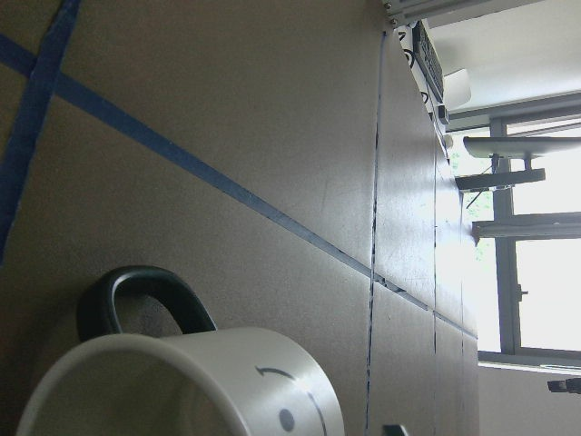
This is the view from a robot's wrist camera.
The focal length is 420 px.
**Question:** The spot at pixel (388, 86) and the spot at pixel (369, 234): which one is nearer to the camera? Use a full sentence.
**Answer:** Looking at the spot at pixel (388, 86) and the spot at pixel (369, 234), the camera sits closer to the spot at pixel (369, 234).

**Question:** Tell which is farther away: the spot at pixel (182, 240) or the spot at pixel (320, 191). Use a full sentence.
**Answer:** Between the spot at pixel (182, 240) and the spot at pixel (320, 191), the greater distance from the camera belongs to the spot at pixel (320, 191).

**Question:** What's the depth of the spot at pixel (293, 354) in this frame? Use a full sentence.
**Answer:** The camera sees the spot at pixel (293, 354) at a depth of 17.2 centimetres.

